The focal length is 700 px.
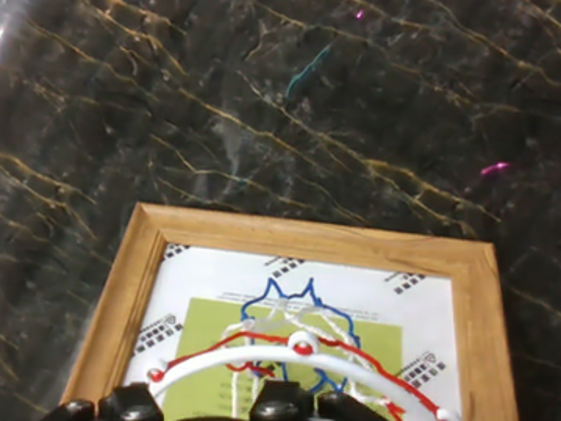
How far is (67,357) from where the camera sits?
22.34 inches

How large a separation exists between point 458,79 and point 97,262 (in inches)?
11.74

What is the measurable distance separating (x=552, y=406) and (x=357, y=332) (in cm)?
18.4

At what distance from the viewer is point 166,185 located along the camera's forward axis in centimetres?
52.4

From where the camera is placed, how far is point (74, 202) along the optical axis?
53.3 centimetres

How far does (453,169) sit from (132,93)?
0.773 ft

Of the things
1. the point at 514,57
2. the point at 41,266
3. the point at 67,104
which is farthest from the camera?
the point at 41,266

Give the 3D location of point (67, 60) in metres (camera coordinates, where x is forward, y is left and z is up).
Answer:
(0.504, 0.155, 0.110)

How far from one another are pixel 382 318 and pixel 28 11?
1.078ft

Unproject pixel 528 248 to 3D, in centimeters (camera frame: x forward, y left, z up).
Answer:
(51.5, -17.3, -2.6)

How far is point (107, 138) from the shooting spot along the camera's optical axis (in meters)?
0.518

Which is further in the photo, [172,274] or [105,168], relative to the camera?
[105,168]

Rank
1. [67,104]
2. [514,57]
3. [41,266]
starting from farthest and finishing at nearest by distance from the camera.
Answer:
[41,266] > [67,104] > [514,57]

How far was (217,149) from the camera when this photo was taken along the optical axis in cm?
51.3

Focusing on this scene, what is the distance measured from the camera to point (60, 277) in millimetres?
551

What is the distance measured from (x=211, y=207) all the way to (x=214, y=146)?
47 millimetres

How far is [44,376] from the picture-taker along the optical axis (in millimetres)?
574

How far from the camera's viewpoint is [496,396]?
43.3 cm

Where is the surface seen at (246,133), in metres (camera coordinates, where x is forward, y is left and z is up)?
(0.509, 0.025, 0.055)

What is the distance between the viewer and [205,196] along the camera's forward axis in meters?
0.524

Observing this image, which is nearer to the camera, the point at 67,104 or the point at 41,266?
the point at 67,104

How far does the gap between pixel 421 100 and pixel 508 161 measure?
73 mm

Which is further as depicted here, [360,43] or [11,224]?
[11,224]
